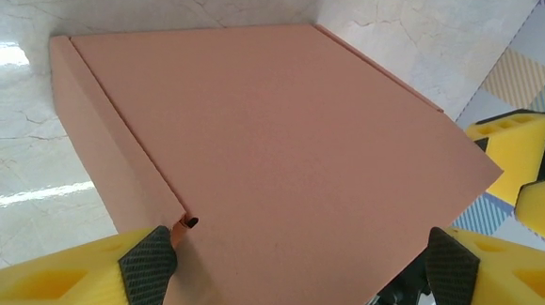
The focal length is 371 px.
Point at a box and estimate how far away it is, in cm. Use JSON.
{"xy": [283, 142], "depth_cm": 13.4}
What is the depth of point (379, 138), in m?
0.155
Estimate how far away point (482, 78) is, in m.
0.633
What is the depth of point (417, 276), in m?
0.441
